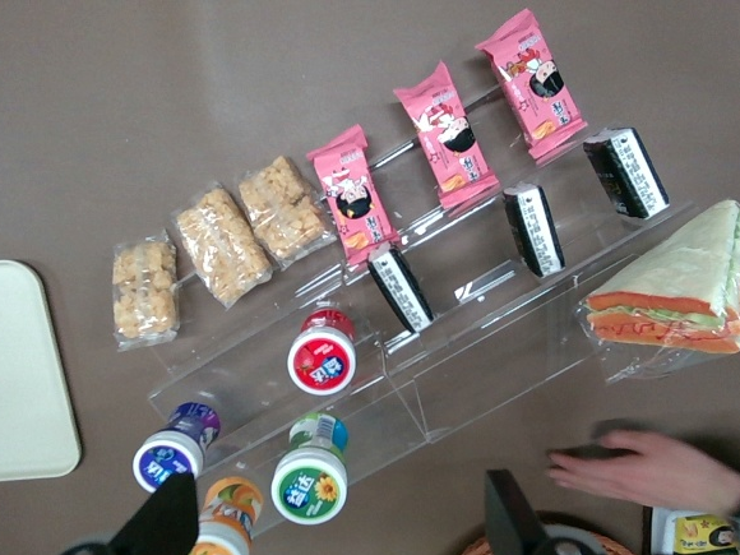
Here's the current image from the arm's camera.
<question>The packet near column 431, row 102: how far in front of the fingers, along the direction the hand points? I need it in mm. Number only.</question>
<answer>327</answer>
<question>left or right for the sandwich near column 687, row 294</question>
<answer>right</answer>
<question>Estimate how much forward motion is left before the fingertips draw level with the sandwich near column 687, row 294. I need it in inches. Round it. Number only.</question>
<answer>7</answer>
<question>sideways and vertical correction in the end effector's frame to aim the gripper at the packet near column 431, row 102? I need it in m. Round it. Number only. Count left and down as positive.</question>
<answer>-0.06, -0.20</answer>
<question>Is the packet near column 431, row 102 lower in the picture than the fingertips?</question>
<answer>no</answer>
